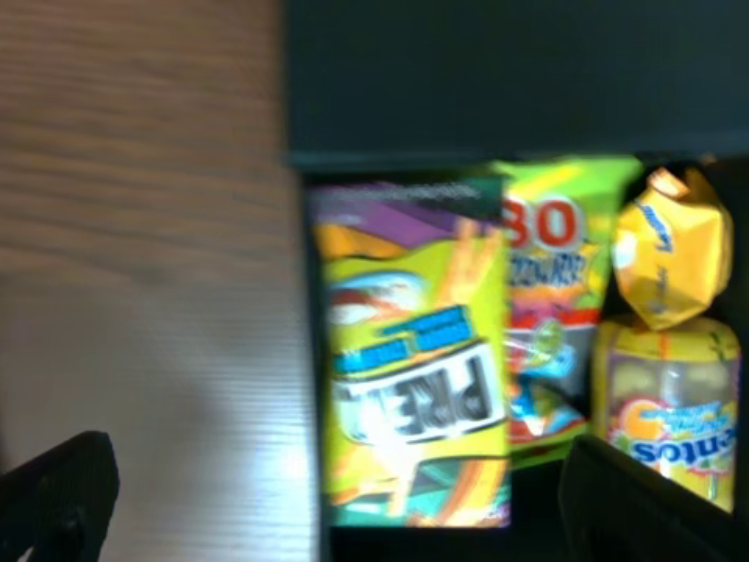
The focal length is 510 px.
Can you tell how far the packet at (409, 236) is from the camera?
18.8 cm, roughly.

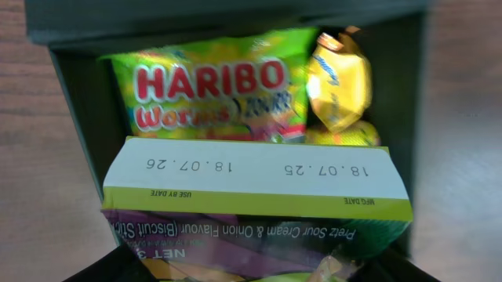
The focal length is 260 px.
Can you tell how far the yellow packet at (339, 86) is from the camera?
17.9 cm, roughly.

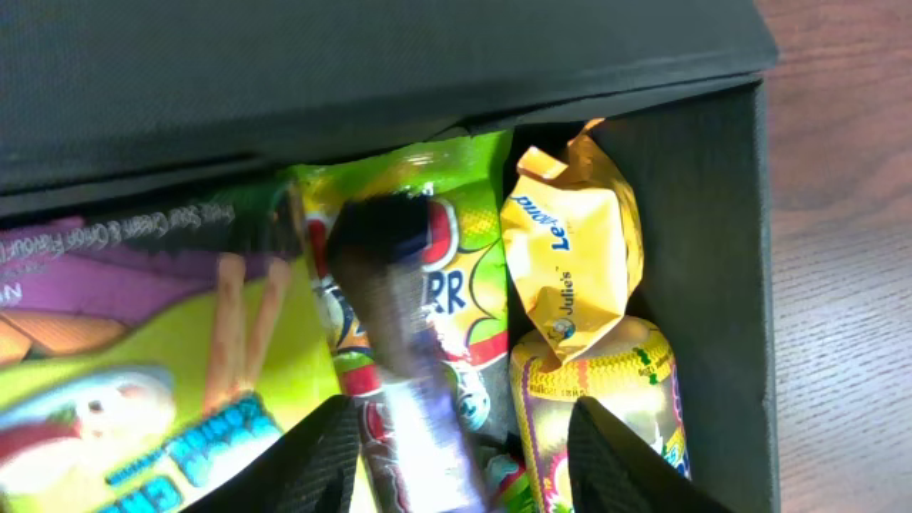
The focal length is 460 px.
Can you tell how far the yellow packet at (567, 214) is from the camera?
13.9 cm, roughly.

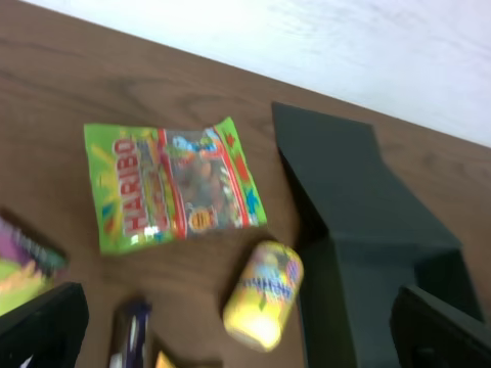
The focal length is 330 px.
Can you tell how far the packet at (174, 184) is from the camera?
36.4 cm, roughly.

